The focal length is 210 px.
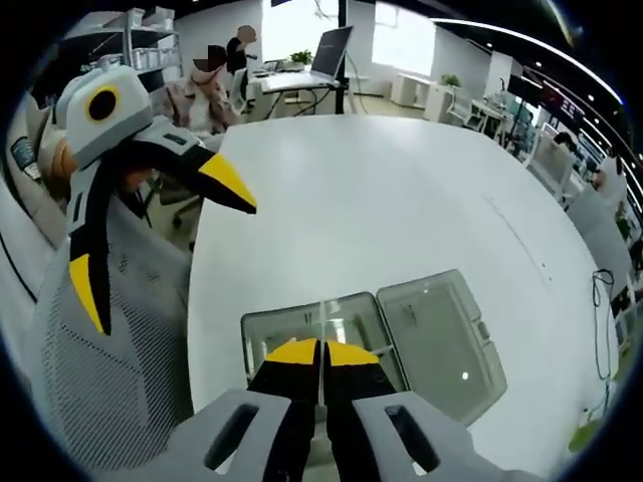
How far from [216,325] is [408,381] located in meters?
0.193

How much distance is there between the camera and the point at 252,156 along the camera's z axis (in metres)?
0.415

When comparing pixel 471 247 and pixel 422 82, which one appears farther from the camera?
pixel 422 82

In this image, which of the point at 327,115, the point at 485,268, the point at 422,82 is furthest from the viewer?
the point at 422,82

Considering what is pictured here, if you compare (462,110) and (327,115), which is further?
(462,110)

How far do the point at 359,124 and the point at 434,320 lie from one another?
1.907 feet

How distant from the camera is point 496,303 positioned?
211mm

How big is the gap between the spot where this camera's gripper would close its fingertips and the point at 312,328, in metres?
0.076

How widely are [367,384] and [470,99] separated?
12.142ft

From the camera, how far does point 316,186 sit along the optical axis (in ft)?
1.131

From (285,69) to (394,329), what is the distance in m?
3.149

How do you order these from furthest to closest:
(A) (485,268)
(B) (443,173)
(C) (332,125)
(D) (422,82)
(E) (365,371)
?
1. (D) (422,82)
2. (C) (332,125)
3. (B) (443,173)
4. (A) (485,268)
5. (E) (365,371)

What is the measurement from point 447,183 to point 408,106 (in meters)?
4.490

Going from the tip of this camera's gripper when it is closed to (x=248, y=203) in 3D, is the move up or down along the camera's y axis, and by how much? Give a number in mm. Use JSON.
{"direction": "up", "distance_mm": 88}

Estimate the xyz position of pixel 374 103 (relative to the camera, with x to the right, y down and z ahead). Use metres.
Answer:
(1.014, -2.763, 3.388)

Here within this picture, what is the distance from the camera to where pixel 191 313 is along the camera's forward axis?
200 mm

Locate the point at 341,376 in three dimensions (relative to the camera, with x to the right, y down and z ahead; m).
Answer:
(0.007, 0.051, 0.071)

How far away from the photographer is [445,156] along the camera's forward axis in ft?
1.537

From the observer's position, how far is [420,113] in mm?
3290

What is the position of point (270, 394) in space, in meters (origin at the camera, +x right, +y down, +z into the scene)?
(-0.017, 0.050, 0.057)

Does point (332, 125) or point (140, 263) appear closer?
point (140, 263)

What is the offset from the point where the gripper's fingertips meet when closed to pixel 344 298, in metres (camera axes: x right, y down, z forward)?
(0.015, -0.016, 0.051)

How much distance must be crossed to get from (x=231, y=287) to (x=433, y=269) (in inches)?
9.82

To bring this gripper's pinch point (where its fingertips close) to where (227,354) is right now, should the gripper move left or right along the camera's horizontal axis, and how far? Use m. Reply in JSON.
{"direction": "left", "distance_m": 0.099}

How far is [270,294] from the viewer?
0.729 ft

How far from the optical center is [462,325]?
0.172 metres

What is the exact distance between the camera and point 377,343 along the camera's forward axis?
174 mm
